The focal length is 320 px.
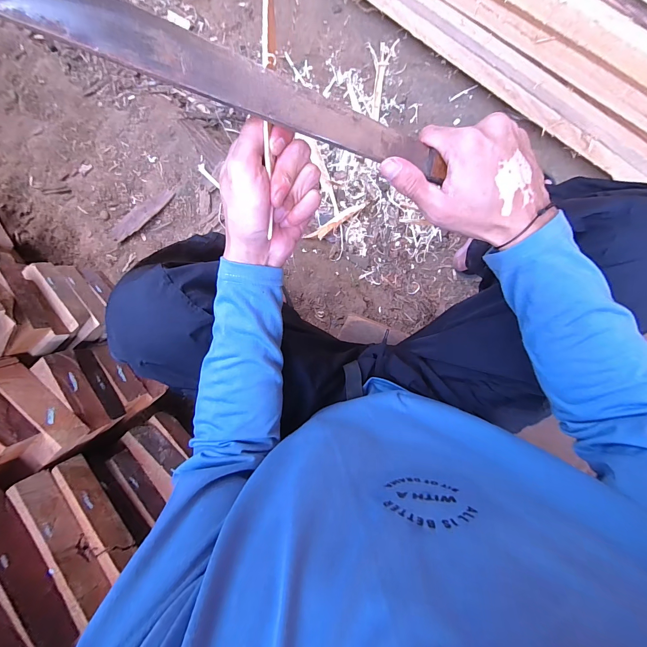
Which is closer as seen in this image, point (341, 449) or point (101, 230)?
point (341, 449)

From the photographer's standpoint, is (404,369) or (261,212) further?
(404,369)

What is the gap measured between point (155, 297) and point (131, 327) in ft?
0.126

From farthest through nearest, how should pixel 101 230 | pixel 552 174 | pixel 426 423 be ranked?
pixel 101 230 > pixel 552 174 > pixel 426 423

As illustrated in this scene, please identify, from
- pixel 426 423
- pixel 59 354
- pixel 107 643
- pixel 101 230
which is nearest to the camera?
pixel 107 643

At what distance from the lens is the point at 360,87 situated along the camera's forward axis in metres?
0.740

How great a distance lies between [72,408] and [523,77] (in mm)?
882

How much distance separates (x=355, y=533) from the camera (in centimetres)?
21.9

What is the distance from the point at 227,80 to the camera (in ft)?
0.717

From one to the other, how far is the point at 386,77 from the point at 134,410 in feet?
2.838

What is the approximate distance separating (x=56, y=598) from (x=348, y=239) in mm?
781

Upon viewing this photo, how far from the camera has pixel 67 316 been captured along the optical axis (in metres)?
0.463

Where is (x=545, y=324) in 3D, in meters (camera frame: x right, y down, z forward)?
(0.206, 0.000, 0.301)

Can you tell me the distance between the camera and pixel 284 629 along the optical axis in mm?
166

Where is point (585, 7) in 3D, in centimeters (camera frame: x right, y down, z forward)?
(38.7, -46.9, 46.4)

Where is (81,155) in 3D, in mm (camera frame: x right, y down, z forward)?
(-646, -450, 820)

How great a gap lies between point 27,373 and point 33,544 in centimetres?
20.4

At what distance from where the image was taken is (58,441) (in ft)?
1.267

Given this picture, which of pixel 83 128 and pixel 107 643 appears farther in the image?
pixel 83 128

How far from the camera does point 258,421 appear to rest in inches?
13.04

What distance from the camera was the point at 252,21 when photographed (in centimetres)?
77.8

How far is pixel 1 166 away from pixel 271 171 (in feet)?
3.392

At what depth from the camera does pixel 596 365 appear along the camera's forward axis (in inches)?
11.37
